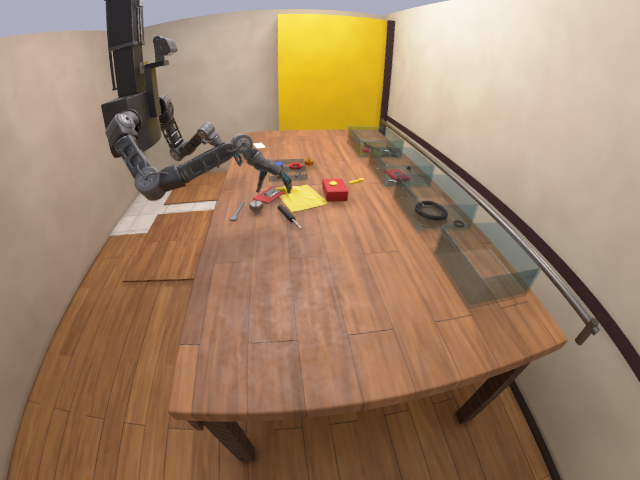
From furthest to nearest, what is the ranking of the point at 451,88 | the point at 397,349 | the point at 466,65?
the point at 451,88, the point at 466,65, the point at 397,349

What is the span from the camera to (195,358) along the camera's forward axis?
663 millimetres

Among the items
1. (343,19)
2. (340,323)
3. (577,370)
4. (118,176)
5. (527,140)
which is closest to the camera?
(340,323)

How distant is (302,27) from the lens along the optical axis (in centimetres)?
231.6

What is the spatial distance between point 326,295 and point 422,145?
6.091 ft

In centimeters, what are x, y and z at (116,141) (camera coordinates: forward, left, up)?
(88.3, 76.3, 36.9)

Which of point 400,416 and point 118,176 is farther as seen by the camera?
point 118,176

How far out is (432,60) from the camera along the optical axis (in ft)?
6.08

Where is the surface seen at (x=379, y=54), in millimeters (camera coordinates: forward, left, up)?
(2555, -604, 1884)

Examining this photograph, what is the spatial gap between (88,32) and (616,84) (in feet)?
11.34

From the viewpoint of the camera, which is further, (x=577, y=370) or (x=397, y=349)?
(x=577, y=370)

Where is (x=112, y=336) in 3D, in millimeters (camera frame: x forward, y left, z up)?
(1465, 1298, -604)

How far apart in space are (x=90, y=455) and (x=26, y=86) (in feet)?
7.19

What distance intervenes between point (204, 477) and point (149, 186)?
1.21 metres

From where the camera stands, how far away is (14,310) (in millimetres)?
1039

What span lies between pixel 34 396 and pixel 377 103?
3825 millimetres

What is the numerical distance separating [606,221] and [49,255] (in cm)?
304.4

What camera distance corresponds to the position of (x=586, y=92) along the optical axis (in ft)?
2.36

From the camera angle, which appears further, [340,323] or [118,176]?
[118,176]

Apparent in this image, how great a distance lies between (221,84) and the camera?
281.1 centimetres

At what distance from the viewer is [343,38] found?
242.6cm

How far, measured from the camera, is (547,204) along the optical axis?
1058mm

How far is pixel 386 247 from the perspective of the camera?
1.06 meters
